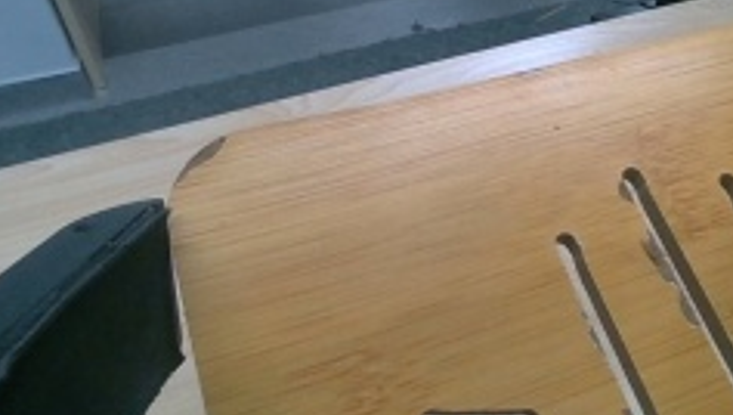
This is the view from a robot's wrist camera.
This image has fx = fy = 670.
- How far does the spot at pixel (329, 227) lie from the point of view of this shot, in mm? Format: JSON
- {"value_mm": 88}
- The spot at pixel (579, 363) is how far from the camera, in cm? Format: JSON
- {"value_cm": 8.2}
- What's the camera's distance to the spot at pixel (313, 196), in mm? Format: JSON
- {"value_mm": 90}
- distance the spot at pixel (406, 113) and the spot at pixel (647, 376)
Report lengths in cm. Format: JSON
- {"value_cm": 4.7}
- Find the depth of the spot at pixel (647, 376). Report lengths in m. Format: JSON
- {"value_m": 0.082}
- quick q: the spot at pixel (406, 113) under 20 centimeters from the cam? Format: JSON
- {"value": true}
